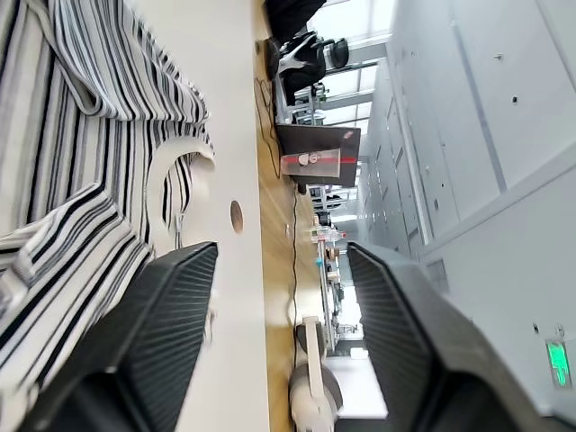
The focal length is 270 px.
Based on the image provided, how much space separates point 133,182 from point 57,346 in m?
0.10

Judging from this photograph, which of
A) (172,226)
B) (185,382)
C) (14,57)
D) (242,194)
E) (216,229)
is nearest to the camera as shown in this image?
(185,382)

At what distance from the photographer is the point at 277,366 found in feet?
1.71

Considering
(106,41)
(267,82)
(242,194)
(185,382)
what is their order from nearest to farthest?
(185,382)
(106,41)
(242,194)
(267,82)

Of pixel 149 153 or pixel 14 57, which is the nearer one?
pixel 14 57

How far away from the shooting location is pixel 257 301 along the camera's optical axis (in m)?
0.43

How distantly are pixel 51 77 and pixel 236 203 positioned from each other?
25.4cm

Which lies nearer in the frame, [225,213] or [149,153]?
[149,153]

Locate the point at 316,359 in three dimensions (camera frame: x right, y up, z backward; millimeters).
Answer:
(65, -270, -581)

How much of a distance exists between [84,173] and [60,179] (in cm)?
1.4

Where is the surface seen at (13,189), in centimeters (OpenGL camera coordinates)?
(-11.8, 1.9, -11.7)

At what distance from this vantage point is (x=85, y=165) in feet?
0.50

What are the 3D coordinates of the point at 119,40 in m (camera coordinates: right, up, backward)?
(-0.108, 0.125, -0.177)

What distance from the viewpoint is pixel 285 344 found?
59.7 cm

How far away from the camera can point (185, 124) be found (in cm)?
24.3

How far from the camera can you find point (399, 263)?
0.242 feet

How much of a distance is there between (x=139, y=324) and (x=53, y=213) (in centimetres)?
11.2

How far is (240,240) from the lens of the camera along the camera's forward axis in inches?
15.14

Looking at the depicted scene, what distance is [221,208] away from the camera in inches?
13.12

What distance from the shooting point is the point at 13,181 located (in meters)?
0.12

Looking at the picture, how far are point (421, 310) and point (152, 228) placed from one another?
18.8cm

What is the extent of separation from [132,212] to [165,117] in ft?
0.28
